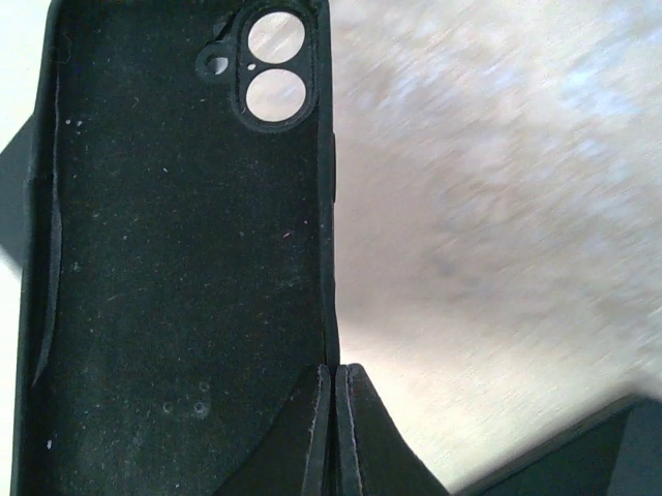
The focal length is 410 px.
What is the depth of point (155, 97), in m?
0.103
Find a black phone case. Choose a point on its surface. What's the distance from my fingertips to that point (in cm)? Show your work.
Where the fingertips would meet: at (333, 386), depth ≈ 9.6 cm
Black phone case: at (178, 312), depth ≈ 9.7 cm
Ahead = object depth - fingertip depth = 9.7 - 9.6 = 0.1 cm
Right of the fingertips ≈ -3.7 cm
Down from the fingertips ≈ -1.7 cm
Distance = sqrt(ahead^2 + right^2 + down^2) = sqrt(0.1^2 + (-3.7)^2 + (-1.7)^2) = 4.1 cm
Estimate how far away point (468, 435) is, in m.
0.161
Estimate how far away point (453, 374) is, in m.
0.165
